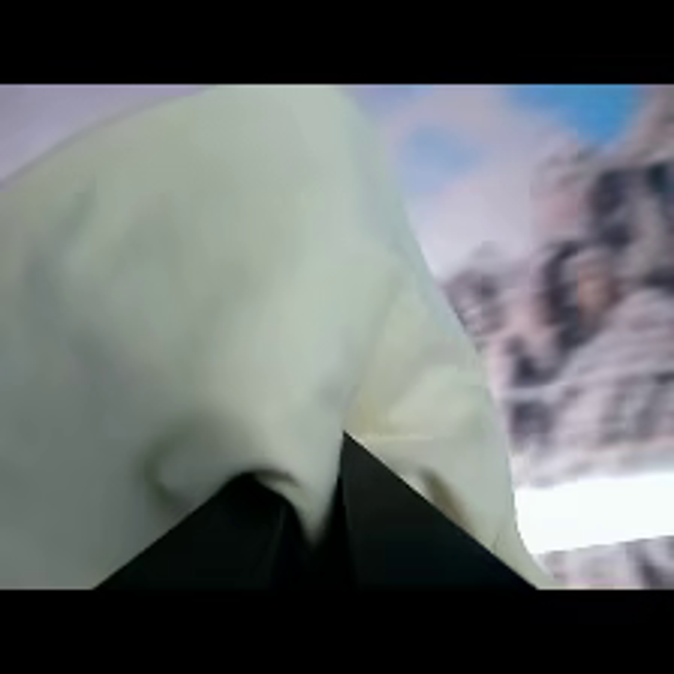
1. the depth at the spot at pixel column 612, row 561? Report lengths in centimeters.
37.1 cm
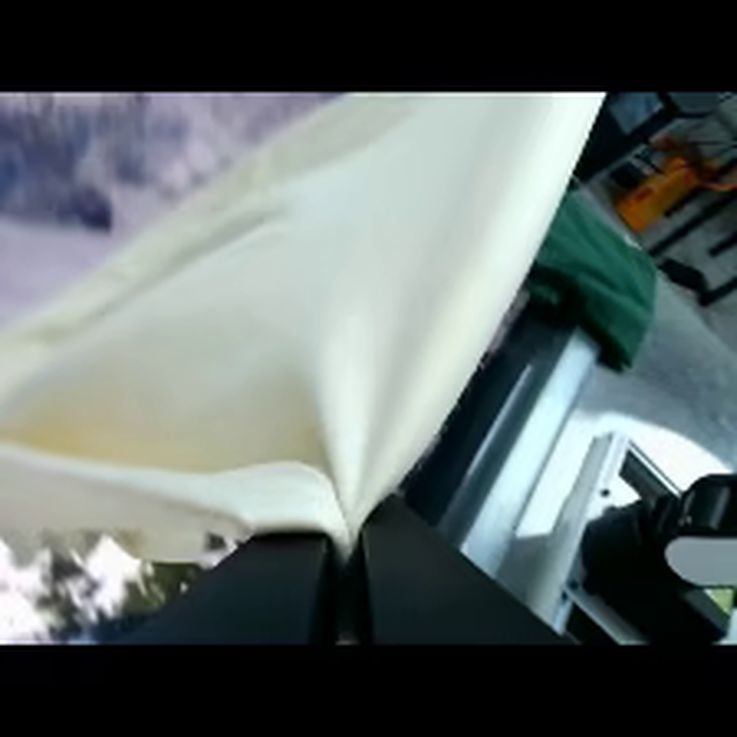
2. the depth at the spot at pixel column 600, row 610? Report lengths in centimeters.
75.4 cm
